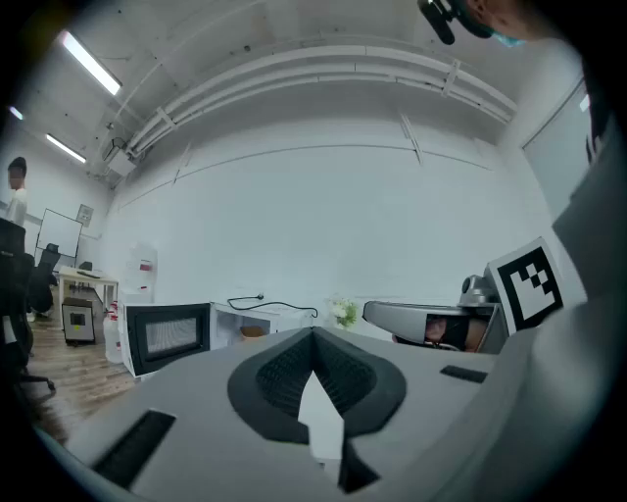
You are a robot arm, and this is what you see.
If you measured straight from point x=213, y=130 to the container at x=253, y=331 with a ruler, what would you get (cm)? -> 251.2 cm
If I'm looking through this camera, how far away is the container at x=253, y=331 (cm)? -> 76.1 cm
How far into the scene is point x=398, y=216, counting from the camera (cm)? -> 88.4 cm
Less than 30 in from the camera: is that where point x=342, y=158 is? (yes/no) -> no
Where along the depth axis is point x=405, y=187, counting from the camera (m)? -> 0.918 m
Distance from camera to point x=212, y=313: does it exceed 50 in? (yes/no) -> no
